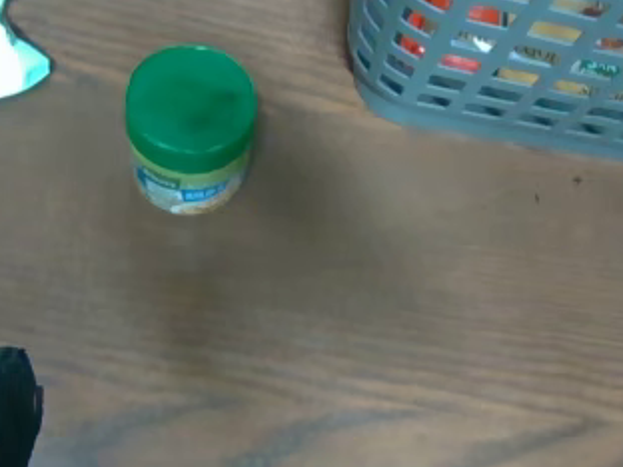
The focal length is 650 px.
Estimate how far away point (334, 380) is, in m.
0.363
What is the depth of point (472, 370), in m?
0.384
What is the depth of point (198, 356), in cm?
35.2
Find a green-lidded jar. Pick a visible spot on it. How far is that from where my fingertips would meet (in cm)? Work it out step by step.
Where the fingertips would meet: pixel (350, 388), depth: about 9.5 cm
Green-lidded jar: pixel (190, 90), depth: about 33.1 cm
Forward = object depth - fingertip depth = 33.1 - 9.5 = 23.6 cm
Right of the fingertips: about -8.4 cm
Down from the fingertips: about -6.9 cm
Distance = sqrt(forward^2 + right^2 + down^2) = sqrt(23.6^2 + (-8.4)^2 + (-6.9)^2) = 26.0 cm
